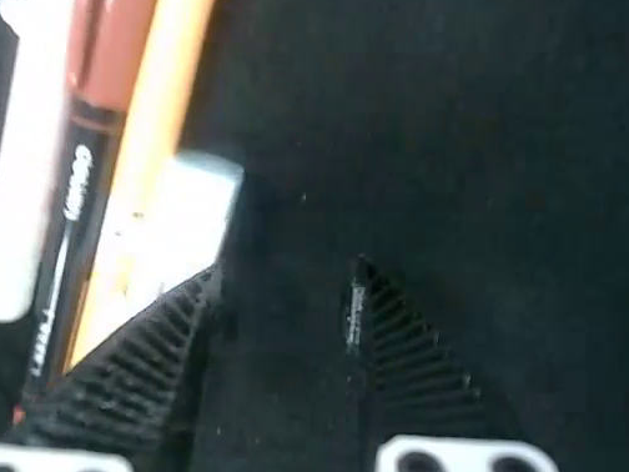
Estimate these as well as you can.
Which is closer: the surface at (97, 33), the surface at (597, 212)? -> Of the surface at (597, 212) and the surface at (97, 33), the one nearer the lens is the surface at (97, 33).
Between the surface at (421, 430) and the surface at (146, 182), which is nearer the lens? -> Comparing the surface at (146, 182) with the surface at (421, 430), the nearer to the camera is the surface at (421, 430).
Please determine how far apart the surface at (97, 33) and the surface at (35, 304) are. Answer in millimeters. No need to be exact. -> A string stretched from the surface at (97, 33) to the surface at (35, 304) would measure 66 mm.
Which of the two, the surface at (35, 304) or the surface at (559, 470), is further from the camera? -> As for the surface at (35, 304) and the surface at (559, 470), the farther away is the surface at (559, 470).
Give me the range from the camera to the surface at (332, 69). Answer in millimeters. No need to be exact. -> The depth of the surface at (332, 69) is 124 mm.
